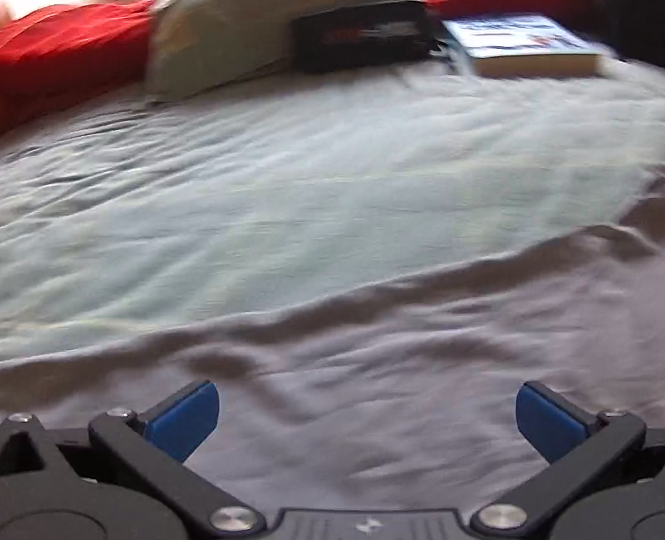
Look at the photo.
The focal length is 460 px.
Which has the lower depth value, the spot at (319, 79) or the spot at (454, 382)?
Out of the spot at (319, 79) and the spot at (454, 382), closest to the camera is the spot at (454, 382).
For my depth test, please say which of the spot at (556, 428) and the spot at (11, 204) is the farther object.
Of the pair the spot at (556, 428) and the spot at (11, 204), the one farther out is the spot at (11, 204).
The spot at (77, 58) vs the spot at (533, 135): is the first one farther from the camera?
Yes.
